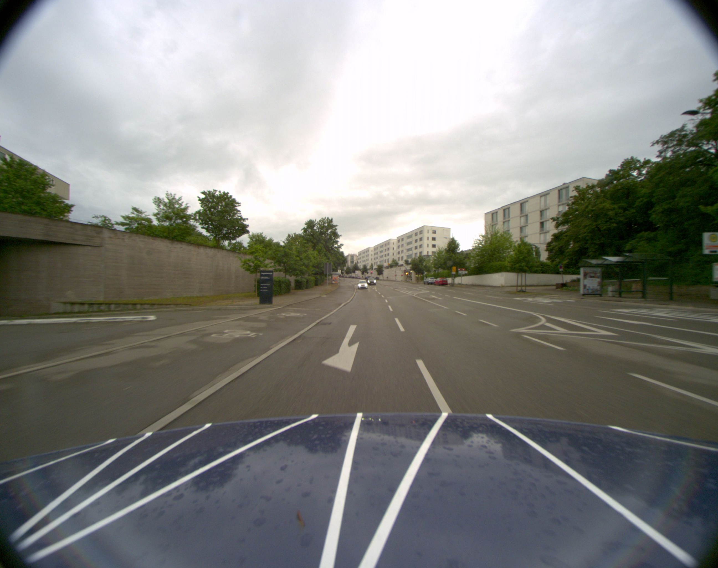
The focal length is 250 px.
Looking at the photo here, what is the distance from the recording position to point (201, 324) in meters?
9.66

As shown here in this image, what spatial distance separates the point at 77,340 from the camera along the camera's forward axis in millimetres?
7092

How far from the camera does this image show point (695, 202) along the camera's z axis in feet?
55.2

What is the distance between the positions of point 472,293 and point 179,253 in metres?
28.6

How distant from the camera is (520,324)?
923 cm

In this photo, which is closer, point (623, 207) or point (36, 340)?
point (36, 340)

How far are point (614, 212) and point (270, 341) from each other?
33101 millimetres

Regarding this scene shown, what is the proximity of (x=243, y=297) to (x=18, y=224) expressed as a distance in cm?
1288

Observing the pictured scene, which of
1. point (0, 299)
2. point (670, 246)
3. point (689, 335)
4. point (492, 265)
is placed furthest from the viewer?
point (492, 265)

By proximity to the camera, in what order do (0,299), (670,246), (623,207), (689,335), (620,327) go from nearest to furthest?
(689,335) → (620,327) → (0,299) → (670,246) → (623,207)

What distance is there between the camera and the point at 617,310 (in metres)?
12.4

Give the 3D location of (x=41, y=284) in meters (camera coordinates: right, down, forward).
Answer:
(-18.74, -0.14, 14.84)

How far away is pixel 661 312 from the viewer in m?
11.3

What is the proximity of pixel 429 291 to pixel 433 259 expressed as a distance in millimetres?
42074

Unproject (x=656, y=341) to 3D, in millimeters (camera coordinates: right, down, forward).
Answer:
(7656, 1400, 6512)

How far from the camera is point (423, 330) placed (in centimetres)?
873

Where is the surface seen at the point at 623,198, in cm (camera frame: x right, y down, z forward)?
(2707, -904, 2597)

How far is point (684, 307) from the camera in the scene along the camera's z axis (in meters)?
11.5

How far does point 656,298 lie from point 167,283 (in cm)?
3464

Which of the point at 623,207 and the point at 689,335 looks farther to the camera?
the point at 623,207

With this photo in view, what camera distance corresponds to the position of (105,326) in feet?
30.4

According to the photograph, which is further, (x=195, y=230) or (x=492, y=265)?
(x=492, y=265)

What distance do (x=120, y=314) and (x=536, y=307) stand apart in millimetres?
22967
